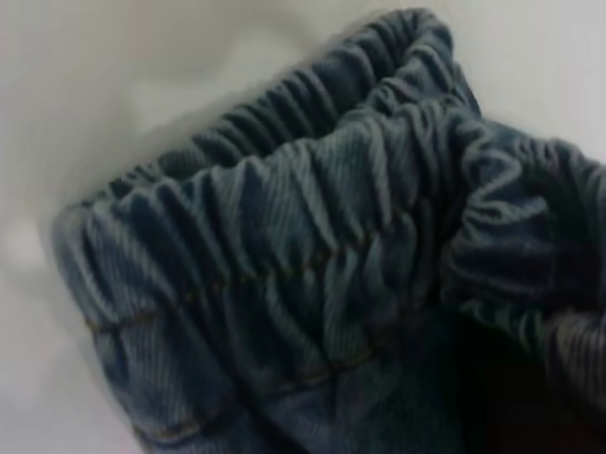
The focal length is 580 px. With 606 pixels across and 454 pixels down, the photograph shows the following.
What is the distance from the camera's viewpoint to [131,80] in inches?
4.67

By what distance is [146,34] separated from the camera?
4.69 inches
